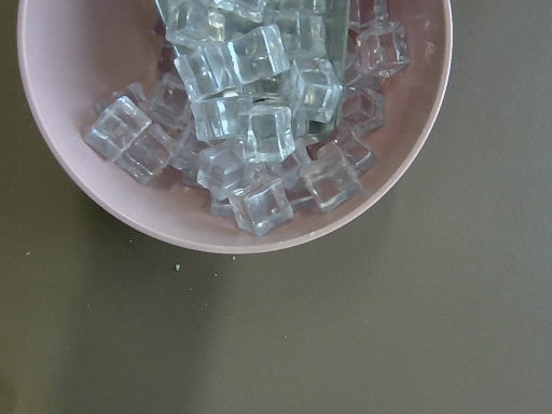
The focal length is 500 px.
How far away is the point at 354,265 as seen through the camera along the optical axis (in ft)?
1.08

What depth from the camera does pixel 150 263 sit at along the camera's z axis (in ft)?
1.10

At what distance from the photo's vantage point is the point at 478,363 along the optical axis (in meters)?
0.33

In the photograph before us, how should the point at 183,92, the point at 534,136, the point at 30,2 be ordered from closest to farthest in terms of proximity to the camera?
the point at 30,2, the point at 183,92, the point at 534,136

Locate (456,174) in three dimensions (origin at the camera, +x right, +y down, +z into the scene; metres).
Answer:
(0.119, -0.022, 0.322)

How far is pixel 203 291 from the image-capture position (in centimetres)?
33.6

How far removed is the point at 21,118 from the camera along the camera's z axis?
33.4 centimetres

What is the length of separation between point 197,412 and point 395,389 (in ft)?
0.43

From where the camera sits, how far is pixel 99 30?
0.28 metres

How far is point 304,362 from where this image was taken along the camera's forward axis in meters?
0.34

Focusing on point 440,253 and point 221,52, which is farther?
point 440,253

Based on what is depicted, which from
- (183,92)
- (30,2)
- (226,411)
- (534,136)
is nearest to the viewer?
(30,2)

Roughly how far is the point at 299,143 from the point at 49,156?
178mm

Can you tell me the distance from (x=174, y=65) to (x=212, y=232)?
0.362ft

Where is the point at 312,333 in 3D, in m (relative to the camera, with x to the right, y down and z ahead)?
(0.024, 0.084, 0.334)

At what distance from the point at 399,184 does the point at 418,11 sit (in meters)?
0.12

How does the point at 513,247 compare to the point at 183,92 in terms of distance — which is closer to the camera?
the point at 183,92

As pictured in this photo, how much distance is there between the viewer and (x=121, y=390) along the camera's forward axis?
34.2cm

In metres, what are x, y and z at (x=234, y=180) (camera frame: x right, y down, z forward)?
(-0.021, -0.014, 0.255)

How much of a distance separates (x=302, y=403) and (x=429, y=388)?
0.281 ft

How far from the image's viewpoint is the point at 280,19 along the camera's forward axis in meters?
0.24

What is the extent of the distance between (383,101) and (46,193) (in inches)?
8.85
